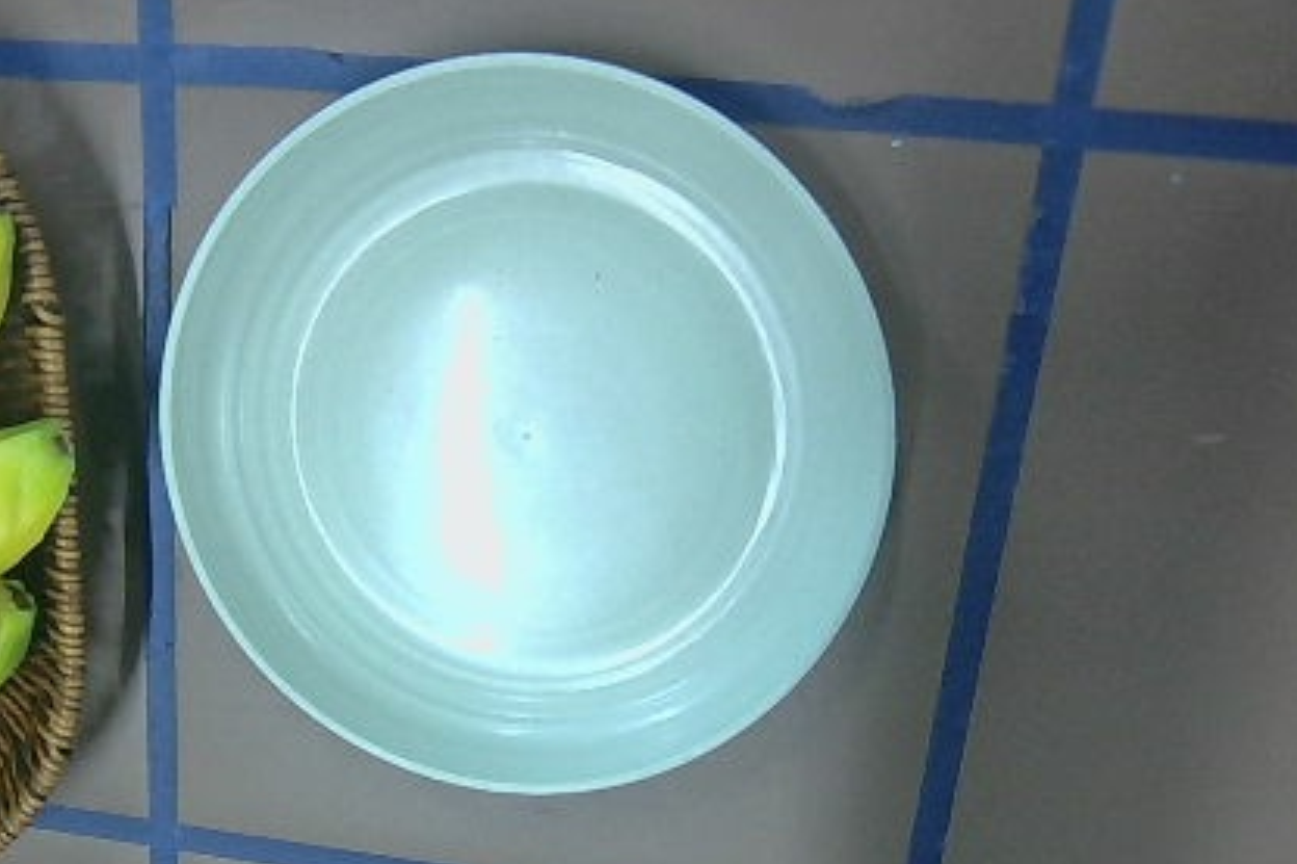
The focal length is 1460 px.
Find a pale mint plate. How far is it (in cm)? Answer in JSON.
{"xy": [531, 394], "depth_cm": 39.8}
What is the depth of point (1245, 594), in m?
0.39
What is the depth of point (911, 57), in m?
0.36
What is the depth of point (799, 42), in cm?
36.5
